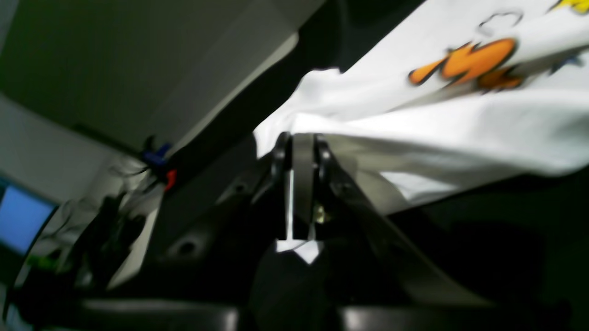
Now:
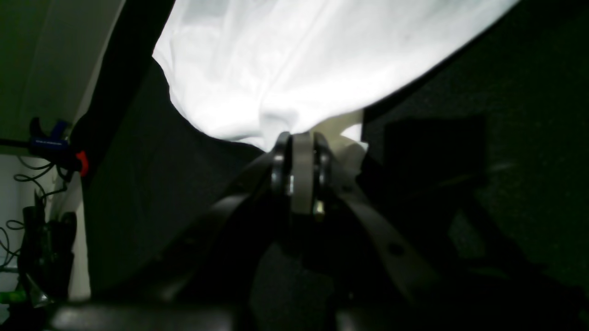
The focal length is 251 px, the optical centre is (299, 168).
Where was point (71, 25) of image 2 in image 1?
[205, 85]
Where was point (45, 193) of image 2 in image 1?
[127, 189]
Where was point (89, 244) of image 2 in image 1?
[148, 247]
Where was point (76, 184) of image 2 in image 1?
[158, 193]
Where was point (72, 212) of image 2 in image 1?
[145, 215]
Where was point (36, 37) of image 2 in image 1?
[179, 87]
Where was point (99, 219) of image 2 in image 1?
[165, 230]
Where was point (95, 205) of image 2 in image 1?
[166, 217]
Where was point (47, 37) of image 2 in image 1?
[186, 89]
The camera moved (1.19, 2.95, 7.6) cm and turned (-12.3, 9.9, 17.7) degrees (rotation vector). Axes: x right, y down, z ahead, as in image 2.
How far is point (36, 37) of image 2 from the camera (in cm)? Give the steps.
Same point in image 1: (179, 87)
Lens distortion: too large to triangulate
Estimated depth ≈ 44.9 cm
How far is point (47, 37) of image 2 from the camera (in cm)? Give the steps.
Same point in image 1: (186, 89)
Lens distortion: too large to triangulate
Estimated depth ≈ 45.7 cm
